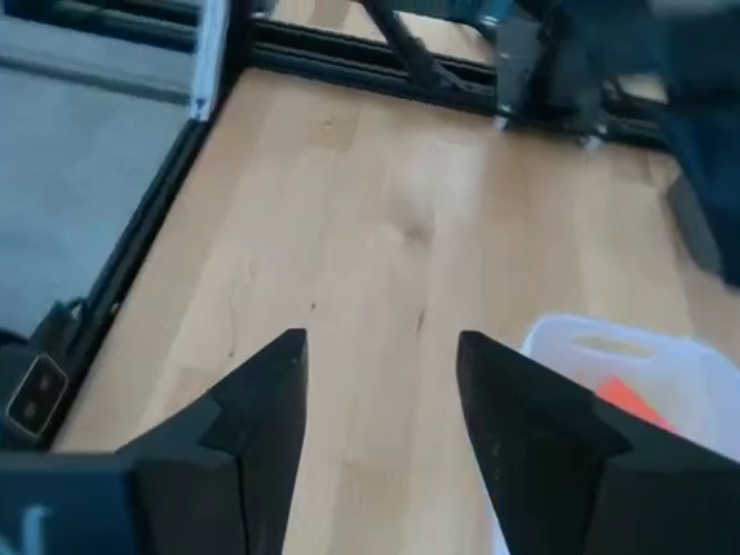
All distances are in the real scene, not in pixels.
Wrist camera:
[request] Checking: how far is point (190, 276) from point (469, 34)? Round it. Spell it out.
[reply] fifty centimetres
[request] What's the range from the camera to point (190, 276)? Round it. Spell it out.
[reply] forty-one centimetres
[request] For this image, determine the depth of point (446, 269). Round it. Spell it out.
[reply] forty-five centimetres
[request] depth from camera for point (728, 262)
Round it. Spell it out.
[reply] twenty-one centimetres
[request] I'd like the distance from the camera to point (469, 34). Round it. Spell it out.
[reply] sixty-seven centimetres
[request] Is it point (674, 269) or point (326, 34) that's closer to the camera?
[reply] point (674, 269)
[request] Need depth of point (699, 384) from the camera. Round it. Spell it out.
[reply] thirty-six centimetres
